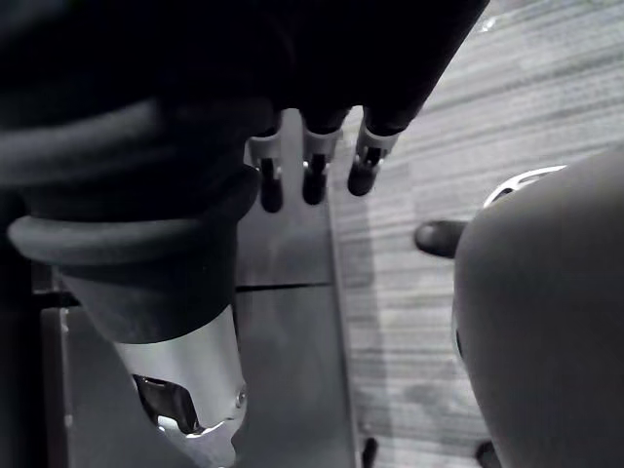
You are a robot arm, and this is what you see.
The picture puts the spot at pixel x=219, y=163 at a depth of 5.4 cm.
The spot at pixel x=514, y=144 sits 49.1 cm from the camera.
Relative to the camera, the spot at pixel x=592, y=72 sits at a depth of 44.6 cm.
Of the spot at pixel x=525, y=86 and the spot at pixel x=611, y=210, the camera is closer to the spot at pixel x=611, y=210.
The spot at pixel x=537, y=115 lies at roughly 47.8 cm from the camera.
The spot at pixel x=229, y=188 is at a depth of 6.0 cm.
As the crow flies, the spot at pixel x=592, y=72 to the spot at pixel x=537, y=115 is 9.4 cm.
